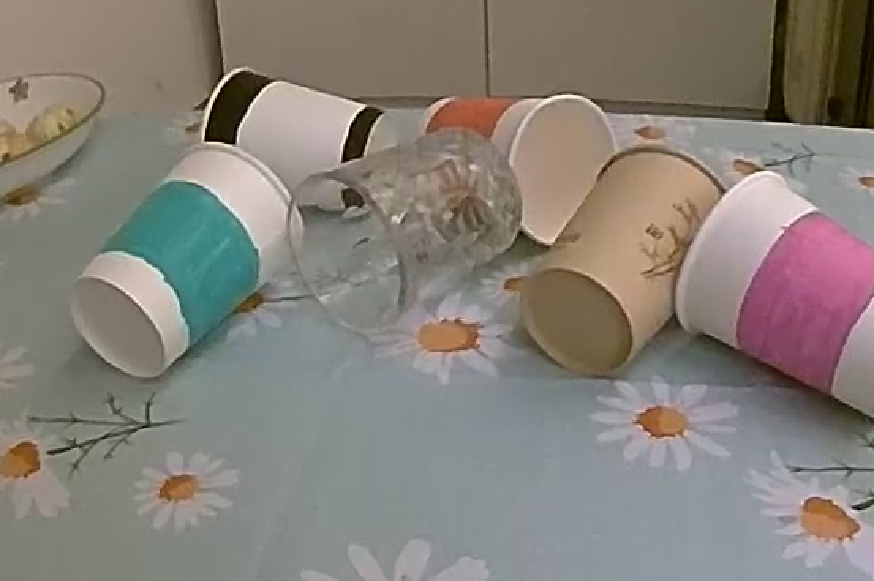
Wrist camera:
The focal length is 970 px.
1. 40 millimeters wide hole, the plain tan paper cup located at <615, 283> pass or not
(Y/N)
N
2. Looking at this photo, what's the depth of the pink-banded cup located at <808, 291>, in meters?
0.344 meters
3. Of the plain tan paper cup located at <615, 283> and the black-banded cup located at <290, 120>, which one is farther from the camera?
the black-banded cup
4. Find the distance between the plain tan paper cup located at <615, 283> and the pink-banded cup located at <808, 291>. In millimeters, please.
72 millimeters
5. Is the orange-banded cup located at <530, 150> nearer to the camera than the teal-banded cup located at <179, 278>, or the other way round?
the teal-banded cup
